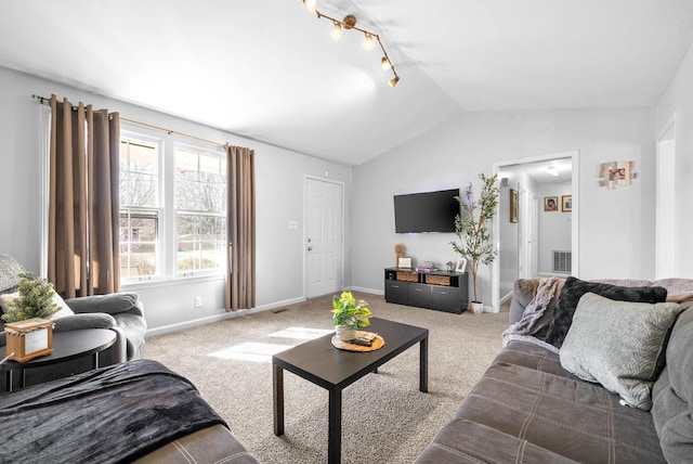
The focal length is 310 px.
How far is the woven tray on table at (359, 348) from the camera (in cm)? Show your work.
Endpoints: (331, 344), (385, 344)
Actual span ≈ 32.8 cm
Span in the image = 385 - 331 = 54 px
Distance = focal length × actual span / span in the image = 310 × 32.8 / 54 = 188.3 cm
